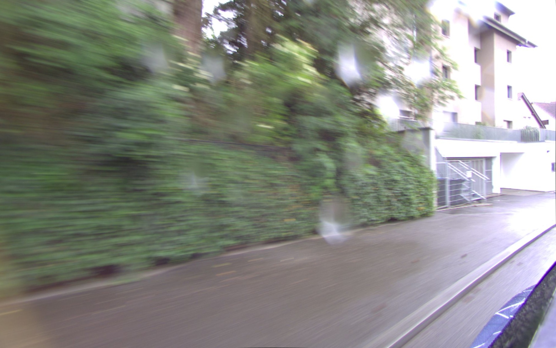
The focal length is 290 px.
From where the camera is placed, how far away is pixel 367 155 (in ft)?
25.0

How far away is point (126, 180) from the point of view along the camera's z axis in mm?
3590

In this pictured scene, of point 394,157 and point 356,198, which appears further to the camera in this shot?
point 394,157

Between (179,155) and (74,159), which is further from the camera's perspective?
(179,155)

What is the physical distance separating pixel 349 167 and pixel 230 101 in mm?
2956

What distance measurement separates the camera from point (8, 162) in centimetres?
296

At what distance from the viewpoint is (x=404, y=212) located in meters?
7.65

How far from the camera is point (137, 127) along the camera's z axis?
3.06m

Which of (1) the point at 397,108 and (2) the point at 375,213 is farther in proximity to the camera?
(1) the point at 397,108

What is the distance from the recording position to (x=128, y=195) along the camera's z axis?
11.8 ft

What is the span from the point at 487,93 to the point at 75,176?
27.8 meters

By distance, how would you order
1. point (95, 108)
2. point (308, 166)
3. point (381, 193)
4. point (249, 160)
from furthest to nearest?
point (381, 193) → point (308, 166) → point (249, 160) → point (95, 108)

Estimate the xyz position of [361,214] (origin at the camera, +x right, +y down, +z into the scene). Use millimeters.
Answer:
(2012, 972, 6654)

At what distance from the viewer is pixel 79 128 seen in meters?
3.51

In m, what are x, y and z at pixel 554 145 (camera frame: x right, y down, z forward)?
(20.11, -1.72, 20.61)

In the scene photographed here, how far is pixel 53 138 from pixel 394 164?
761cm

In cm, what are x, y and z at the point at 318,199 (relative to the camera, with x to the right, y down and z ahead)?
(92, 57, 600)

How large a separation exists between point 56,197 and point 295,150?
394cm

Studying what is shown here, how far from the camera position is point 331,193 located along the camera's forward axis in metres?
6.22

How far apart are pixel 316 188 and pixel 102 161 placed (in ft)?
12.5

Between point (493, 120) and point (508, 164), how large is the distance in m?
3.42

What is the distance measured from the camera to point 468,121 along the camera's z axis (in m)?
17.7

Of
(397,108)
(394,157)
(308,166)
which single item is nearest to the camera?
(308,166)
